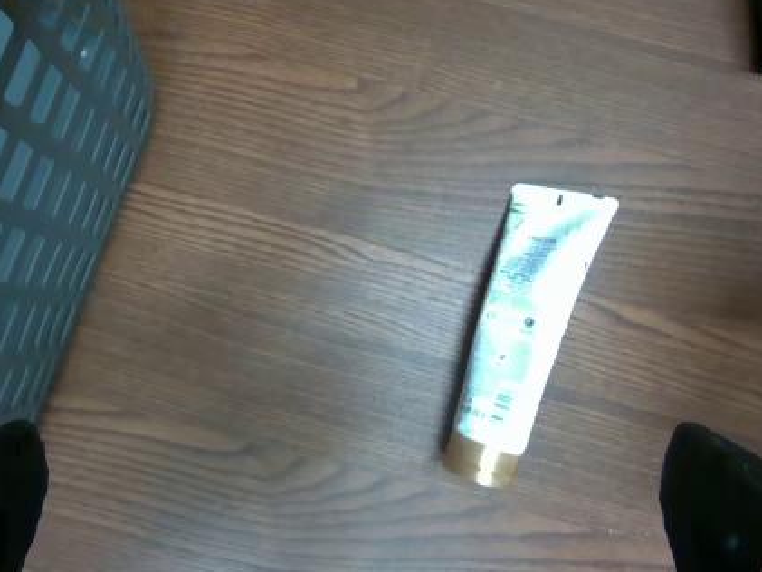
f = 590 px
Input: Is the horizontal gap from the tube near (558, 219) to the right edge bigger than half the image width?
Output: No
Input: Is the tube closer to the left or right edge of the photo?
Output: Right
